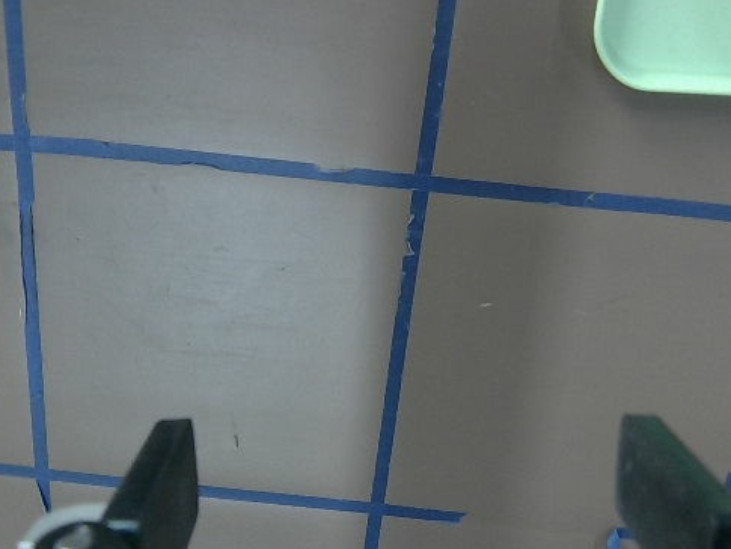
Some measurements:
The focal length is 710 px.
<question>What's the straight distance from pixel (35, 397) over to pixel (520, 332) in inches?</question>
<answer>roughly 12.8 in</answer>
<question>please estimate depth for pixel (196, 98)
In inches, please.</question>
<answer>roughly 15.9 in</answer>
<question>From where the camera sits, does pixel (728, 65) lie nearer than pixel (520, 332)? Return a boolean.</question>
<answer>true</answer>
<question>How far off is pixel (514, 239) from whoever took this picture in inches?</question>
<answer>roughly 16.9 in</answer>
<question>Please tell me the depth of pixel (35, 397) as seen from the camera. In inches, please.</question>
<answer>roughly 18.7 in</answer>
